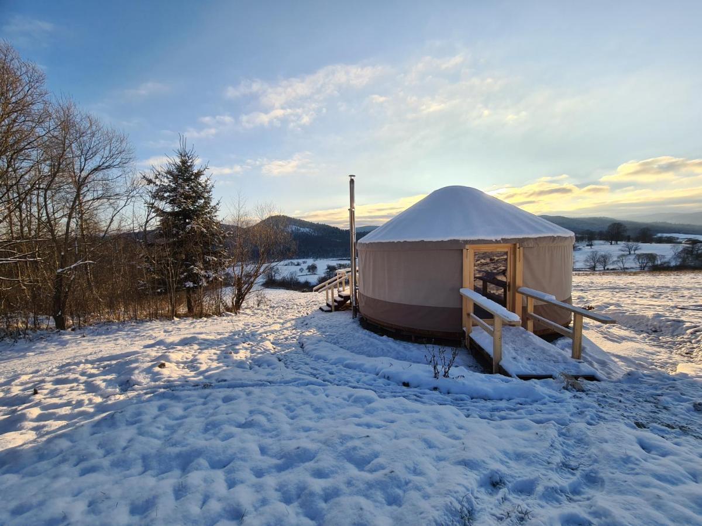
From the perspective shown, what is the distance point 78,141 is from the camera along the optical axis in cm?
711

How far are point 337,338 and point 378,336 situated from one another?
844mm

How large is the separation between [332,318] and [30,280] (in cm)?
690

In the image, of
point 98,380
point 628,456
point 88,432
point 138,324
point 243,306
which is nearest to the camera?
point 628,456

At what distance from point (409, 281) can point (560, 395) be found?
3.02m

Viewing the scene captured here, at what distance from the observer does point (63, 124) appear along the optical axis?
6621 millimetres

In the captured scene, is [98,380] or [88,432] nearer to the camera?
[88,432]

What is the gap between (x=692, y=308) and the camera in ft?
23.7

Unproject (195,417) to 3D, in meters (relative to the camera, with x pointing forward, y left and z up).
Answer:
(2.82, 1.48, -1.46)

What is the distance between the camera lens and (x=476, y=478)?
182 centimetres

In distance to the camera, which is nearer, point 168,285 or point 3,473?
point 3,473

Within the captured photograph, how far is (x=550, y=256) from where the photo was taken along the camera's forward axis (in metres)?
5.55

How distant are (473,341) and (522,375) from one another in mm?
1177

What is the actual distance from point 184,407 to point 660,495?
3693 mm

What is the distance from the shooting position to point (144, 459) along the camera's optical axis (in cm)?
220

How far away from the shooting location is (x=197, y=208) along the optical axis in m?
9.73

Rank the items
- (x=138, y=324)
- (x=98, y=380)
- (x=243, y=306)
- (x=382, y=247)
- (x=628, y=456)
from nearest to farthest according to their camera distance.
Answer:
1. (x=628, y=456)
2. (x=98, y=380)
3. (x=382, y=247)
4. (x=138, y=324)
5. (x=243, y=306)

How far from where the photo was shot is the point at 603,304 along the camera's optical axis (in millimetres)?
8148

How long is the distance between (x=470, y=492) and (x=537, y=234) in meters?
4.81

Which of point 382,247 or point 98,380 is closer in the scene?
point 98,380

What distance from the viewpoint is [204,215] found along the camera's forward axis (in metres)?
9.84

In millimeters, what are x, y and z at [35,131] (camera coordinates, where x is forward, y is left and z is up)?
(6129, 6504, 2711)

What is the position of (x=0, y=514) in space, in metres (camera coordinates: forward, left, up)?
(1.69, 2.00, -1.43)
